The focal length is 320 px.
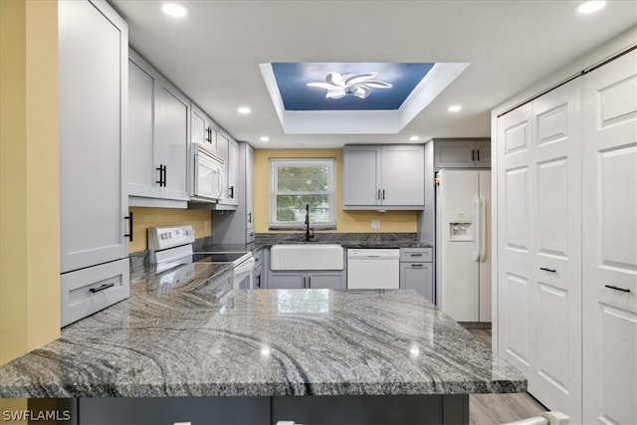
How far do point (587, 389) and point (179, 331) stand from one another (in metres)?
2.17

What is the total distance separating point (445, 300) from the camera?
372 centimetres

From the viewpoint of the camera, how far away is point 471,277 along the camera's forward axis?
3699 mm

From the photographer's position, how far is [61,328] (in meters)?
1.06

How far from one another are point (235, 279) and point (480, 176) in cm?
293

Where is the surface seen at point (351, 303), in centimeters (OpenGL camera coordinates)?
(15, -41, -145)

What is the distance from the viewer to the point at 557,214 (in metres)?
2.02

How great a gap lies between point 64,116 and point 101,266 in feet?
1.82

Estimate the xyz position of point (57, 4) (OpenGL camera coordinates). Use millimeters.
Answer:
(-836, 666, -1032)

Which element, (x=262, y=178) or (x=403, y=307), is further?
(x=262, y=178)

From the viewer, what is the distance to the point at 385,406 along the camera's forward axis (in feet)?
3.03

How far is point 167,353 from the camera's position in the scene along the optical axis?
2.95 feet

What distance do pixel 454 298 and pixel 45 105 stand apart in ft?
12.7

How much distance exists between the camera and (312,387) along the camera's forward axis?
74 centimetres

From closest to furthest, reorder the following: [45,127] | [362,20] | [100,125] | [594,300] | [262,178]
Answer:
[45,127], [100,125], [362,20], [594,300], [262,178]

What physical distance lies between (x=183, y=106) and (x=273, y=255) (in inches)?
88.0

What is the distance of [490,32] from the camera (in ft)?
5.20

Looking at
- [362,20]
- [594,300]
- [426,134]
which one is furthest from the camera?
[426,134]

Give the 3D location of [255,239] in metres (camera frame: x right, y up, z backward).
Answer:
(-0.90, -0.38, -4.61)

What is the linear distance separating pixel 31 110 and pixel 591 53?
2.55 metres

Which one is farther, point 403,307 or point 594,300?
point 594,300

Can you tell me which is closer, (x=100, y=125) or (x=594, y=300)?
(x=100, y=125)

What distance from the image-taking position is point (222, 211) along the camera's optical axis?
4043mm
